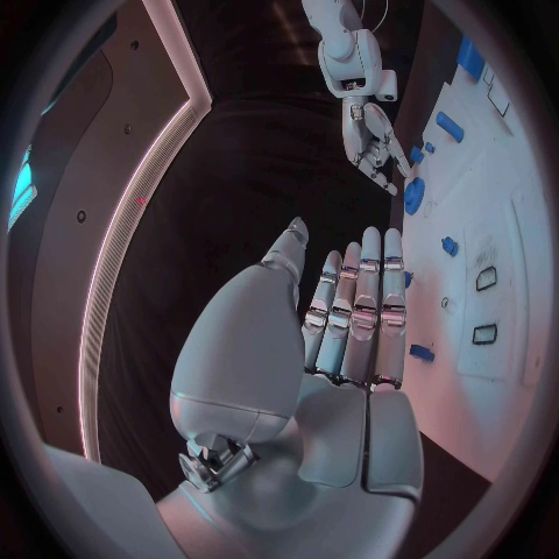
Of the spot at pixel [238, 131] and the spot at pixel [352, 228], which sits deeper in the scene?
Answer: I'd go with the spot at pixel [238, 131].
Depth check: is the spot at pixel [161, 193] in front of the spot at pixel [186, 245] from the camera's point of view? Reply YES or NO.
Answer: NO
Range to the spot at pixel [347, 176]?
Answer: Looks like 68.0cm.
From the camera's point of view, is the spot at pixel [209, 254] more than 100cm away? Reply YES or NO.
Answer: NO
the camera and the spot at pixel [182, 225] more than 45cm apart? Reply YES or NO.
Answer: YES
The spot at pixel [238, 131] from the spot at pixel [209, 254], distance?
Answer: Close to 76.0cm.
